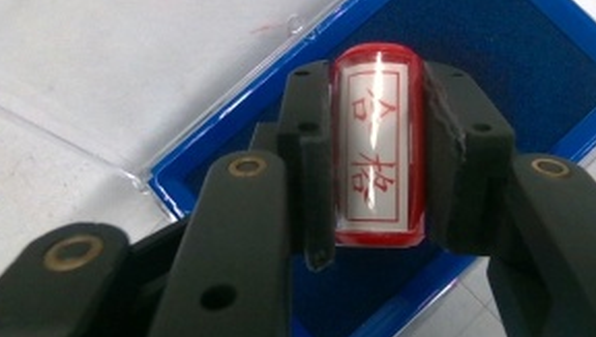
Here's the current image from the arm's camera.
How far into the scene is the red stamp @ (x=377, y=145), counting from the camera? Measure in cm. Roughly 10.3 cm.
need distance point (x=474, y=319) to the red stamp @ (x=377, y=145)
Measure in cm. Straight line: 7.2 cm.
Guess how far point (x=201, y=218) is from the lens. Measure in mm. Somewhere near 69 mm.
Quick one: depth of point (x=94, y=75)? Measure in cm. Around 16.4 cm.
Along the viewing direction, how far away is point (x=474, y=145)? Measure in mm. Point (x=474, y=145) sits about 79 mm away.
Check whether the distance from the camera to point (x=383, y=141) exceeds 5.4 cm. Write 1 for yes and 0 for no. 1
